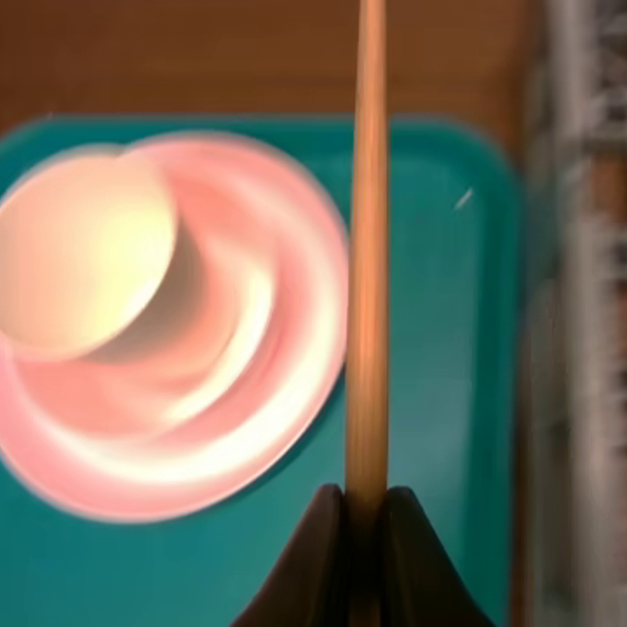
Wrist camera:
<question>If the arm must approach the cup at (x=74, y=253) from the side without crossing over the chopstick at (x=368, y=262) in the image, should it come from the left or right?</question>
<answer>left</answer>
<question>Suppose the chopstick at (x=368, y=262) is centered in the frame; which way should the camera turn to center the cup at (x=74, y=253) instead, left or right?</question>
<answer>left</answer>
